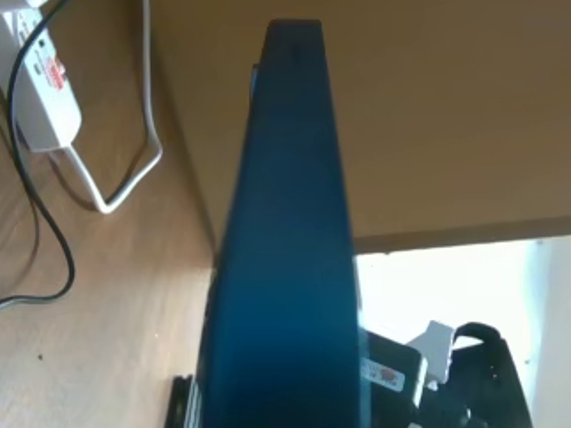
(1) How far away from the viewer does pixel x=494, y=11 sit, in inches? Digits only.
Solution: 29.7
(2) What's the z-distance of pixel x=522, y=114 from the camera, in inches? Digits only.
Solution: 32.7
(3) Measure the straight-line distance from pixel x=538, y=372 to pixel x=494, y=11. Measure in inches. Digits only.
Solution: 129.0
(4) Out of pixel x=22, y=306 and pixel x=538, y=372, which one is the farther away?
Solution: pixel x=538, y=372
